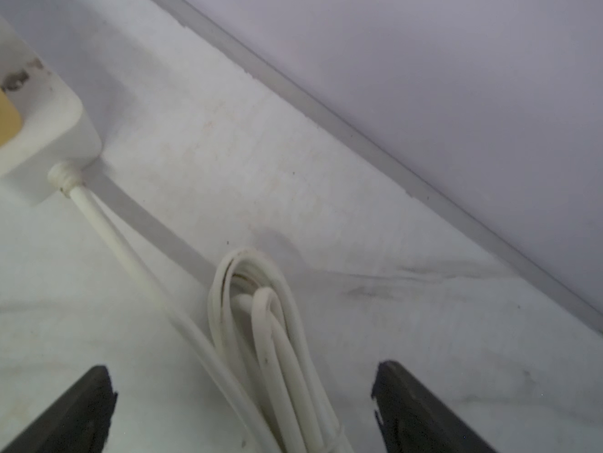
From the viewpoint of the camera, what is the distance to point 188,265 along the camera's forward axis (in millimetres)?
141

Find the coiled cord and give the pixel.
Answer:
(260, 317)

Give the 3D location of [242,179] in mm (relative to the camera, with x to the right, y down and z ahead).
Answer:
(-33, -24, 163)

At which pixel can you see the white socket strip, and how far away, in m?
(42,138), 0.100 m

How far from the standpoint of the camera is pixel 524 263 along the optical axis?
0.728 feet

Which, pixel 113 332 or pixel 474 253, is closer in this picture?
pixel 113 332

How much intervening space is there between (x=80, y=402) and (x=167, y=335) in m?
0.06

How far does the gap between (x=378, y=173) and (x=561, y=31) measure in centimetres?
9.3

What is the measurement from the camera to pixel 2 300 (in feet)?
0.35

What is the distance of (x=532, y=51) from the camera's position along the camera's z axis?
0.16m

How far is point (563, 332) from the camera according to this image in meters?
0.21

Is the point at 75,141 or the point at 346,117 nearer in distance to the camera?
the point at 75,141

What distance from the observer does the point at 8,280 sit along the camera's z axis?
11.0 cm

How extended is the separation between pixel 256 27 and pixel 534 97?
0.16m

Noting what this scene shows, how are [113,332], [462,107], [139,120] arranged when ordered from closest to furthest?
1. [113,332]
2. [139,120]
3. [462,107]

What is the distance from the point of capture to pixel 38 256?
0.12m

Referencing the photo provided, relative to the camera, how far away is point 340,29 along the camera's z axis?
18.0cm

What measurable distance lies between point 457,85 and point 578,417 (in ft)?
0.58

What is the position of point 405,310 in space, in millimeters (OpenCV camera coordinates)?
(52, 41, 179)
